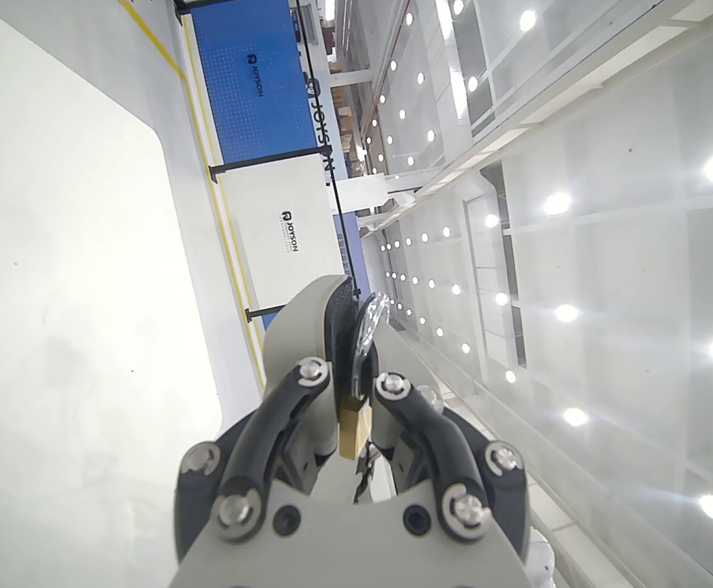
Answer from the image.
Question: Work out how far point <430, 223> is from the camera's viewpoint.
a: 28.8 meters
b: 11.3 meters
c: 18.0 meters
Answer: b

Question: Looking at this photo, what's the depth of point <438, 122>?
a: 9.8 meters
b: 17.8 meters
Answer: a

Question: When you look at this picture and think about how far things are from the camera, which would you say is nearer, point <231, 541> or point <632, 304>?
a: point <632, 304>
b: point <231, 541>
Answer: b

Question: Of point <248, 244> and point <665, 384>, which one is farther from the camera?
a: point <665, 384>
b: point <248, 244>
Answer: a

